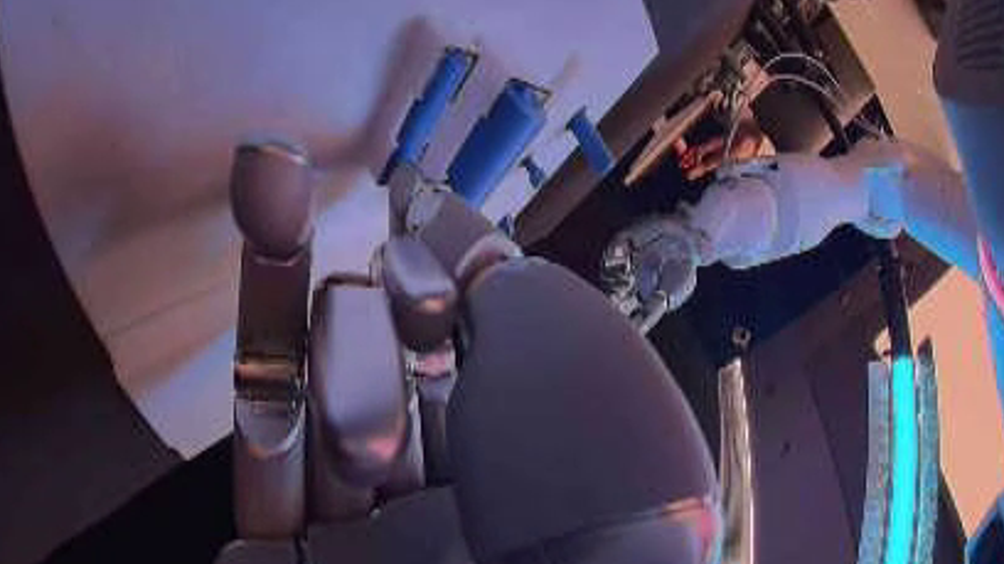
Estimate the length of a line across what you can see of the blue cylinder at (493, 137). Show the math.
True size ≈ 2.3 cm
Edges: (476, 124), (519, 157)
Size in pixels = √((519 − 476)² + (157 − 124)²) = 54 px
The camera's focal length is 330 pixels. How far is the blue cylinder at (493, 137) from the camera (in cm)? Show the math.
Depth = focal length × true size ÷ size in pixels = 330 × 2.3 ÷ 54 = 14.1 cm
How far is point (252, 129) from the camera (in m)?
0.09
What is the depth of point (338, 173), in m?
0.13
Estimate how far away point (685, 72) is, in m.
0.43
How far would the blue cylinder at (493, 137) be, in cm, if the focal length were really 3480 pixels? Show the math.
Depth = focal length × true size ÷ size in pixels = 3480 × 2.3 ÷ 54 = 148.2 cm
